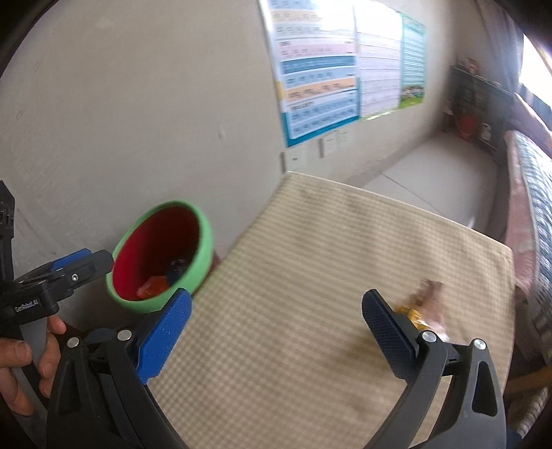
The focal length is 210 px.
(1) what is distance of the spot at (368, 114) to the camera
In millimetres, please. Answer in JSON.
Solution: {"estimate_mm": 773}
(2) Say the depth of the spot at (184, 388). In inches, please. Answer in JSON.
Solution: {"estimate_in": 8.3}
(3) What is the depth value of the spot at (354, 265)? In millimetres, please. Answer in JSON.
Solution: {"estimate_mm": 300}
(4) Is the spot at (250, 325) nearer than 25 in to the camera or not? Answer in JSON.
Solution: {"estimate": true}
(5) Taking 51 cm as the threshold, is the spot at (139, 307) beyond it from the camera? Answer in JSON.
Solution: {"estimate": false}
